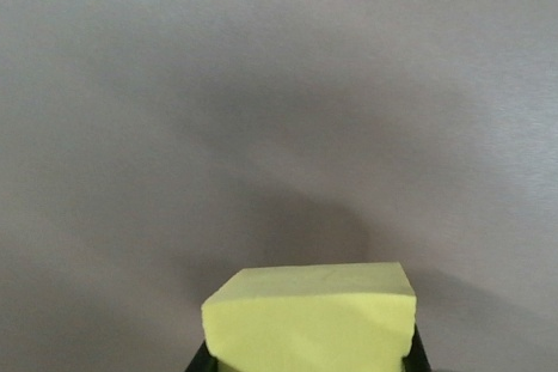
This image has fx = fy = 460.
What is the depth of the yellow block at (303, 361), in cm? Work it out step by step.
Physical span ≈ 5.2 cm
Opposite edges: (219, 361), (400, 361)
Apparent span = 400 - 219 = 181 px
Distance from the camera = focal length × physical span / apparent span = 460 × 5.2 / 181 = 13.2 cm
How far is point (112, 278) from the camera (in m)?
0.242
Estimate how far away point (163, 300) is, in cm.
23.9
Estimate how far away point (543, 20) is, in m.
0.191
